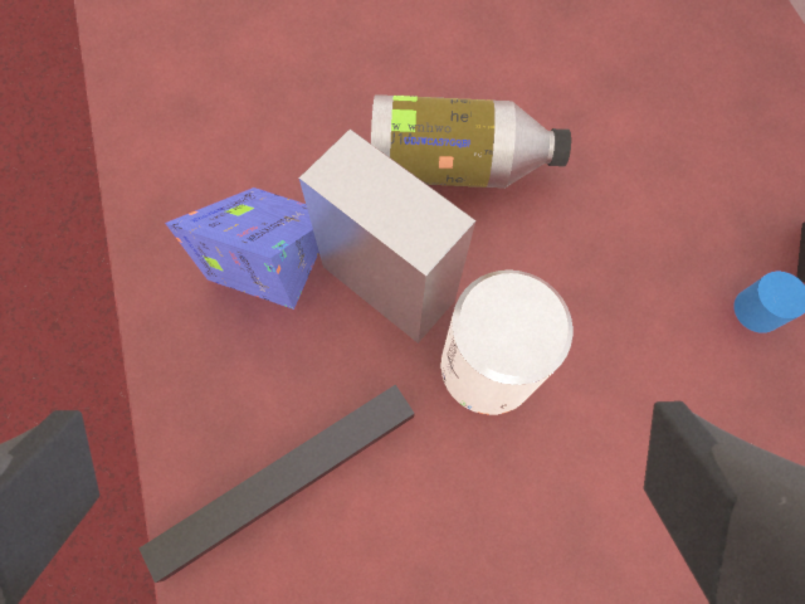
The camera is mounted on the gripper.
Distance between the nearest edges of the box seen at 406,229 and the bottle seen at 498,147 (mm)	31
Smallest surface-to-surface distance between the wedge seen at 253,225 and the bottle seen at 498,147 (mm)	41
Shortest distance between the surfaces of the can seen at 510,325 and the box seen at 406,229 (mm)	17
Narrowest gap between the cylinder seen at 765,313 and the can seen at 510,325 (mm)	169
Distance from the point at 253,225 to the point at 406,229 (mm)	138
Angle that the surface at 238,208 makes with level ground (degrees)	47
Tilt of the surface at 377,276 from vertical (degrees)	0
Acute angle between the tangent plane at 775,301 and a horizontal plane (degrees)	0
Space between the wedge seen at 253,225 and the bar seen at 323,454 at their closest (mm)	99
